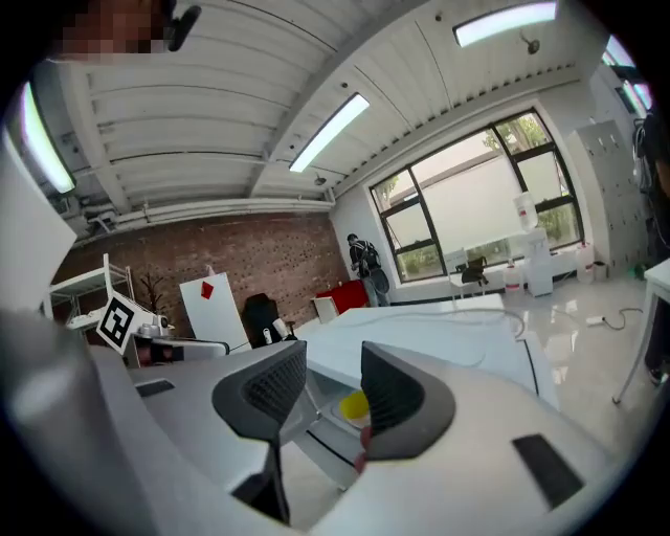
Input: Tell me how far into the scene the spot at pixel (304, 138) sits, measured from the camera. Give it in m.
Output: approx. 1.76 m
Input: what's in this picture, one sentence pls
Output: A fisheye view past two dark gripper fingers into a bright room with a brick wall, large windows and white furniture, with a small yellow object visible between the fingers.
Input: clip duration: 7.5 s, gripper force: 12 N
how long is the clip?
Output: 7.5 s
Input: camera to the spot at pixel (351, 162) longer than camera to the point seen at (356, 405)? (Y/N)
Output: Y
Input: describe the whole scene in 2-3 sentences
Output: The gripper's two dark, textured fingers are in the foreground, with a yellow object and some reddish ones visible between them. Behind is a room with a brick wall, big windows, a water dispenser, white tables and a shiny pale floor. A person stands near the windows, another is partly visible at the right edge, and long lights hang from the ceiling.
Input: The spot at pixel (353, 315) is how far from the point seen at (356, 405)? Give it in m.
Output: approx. 0.25 m
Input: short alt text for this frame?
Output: Fisheye gripper view of a bright workroom
